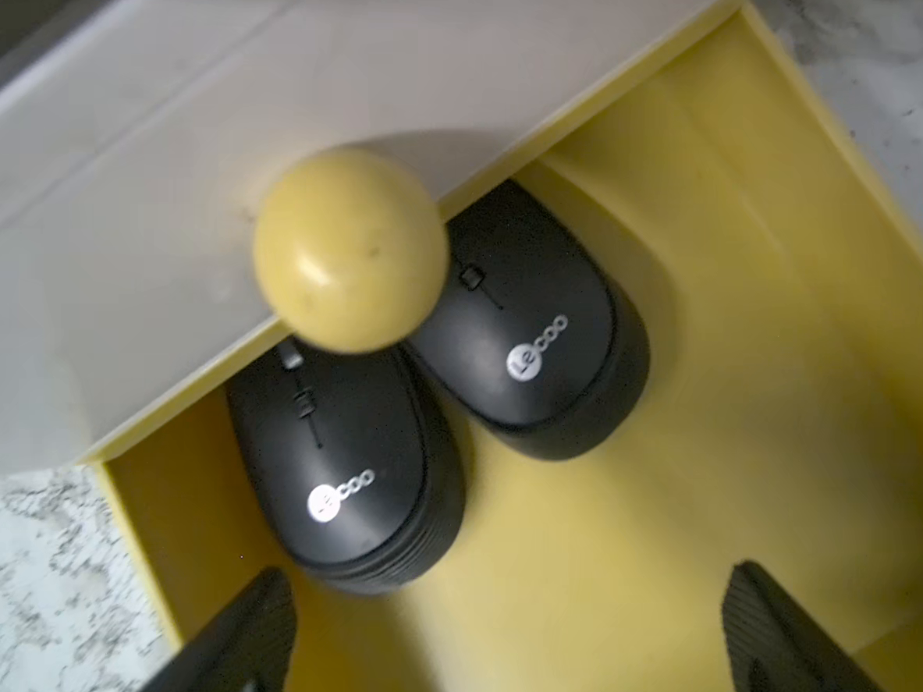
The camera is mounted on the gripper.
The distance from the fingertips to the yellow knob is 7 cm.
